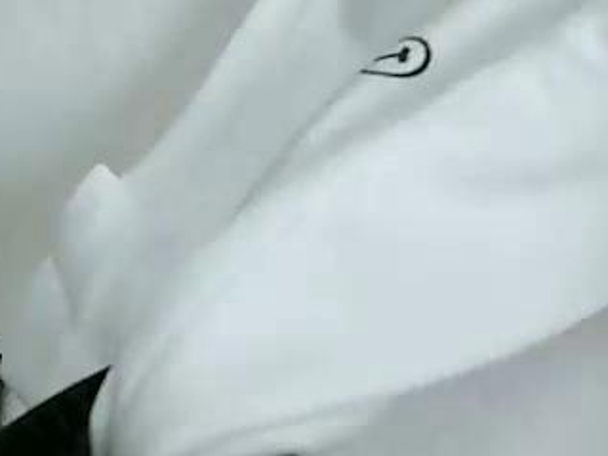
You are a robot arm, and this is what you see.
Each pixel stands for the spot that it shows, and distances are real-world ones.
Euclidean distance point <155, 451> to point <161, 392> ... 8 millimeters
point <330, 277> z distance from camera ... 131 millimeters
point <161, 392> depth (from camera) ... 115 millimeters
